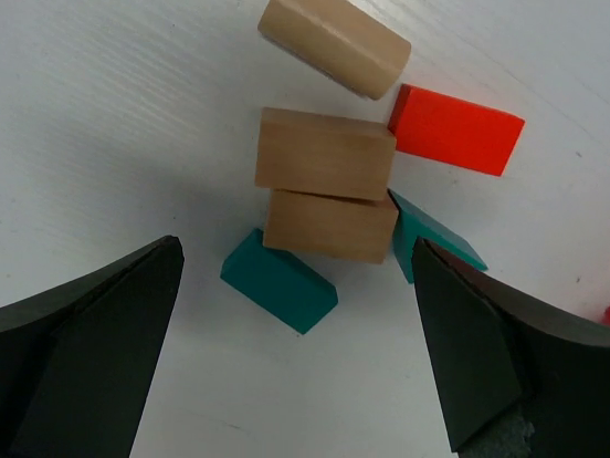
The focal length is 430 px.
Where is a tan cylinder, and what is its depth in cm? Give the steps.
Location: (333, 32)
Endpoints: (314, 66), (354, 5)
Size in the image = sqrt((354 - 314)^2 + (66 - 5)^2) = 73 px
Actual size ≈ 2.4 cm
Distance = focal length * actual size / size in the image = 430 * 2.4 / 73 = 14.1 cm
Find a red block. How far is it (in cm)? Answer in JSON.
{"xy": [455, 129], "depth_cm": 17.0}
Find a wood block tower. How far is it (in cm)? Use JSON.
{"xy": [326, 165], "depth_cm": 15.9}
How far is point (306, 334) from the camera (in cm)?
21.9
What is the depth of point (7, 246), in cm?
18.8
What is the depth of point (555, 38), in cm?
17.0
